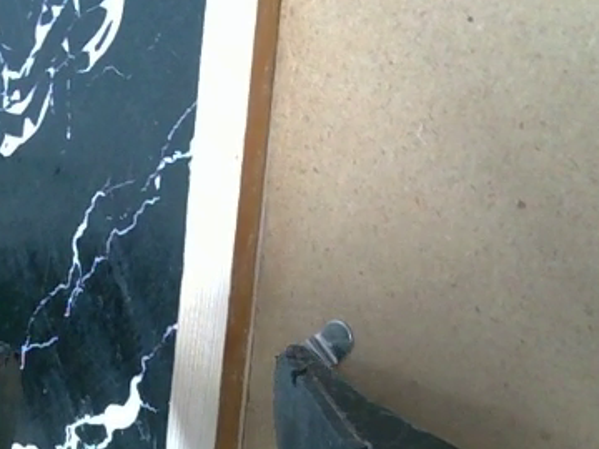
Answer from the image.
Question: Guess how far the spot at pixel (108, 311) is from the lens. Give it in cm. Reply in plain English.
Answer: About 20.8 centimetres.

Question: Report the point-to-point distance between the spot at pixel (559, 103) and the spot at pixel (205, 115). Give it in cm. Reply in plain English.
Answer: It comes to 7.5 centimetres.

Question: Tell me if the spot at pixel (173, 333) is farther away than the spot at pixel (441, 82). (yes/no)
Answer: Yes.

